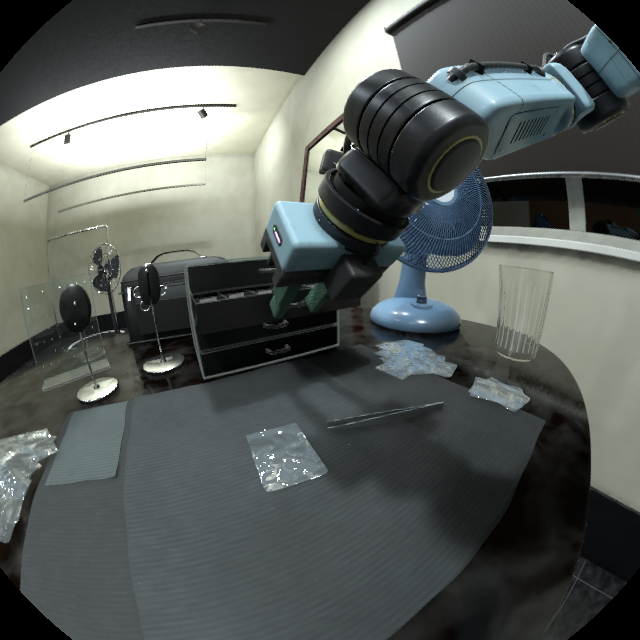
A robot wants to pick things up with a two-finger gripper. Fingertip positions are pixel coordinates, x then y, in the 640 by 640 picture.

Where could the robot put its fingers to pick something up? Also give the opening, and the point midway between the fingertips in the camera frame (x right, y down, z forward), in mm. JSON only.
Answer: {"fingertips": [[376, 405], [399, 436]], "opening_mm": 53, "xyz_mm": [64, 96, 216]}

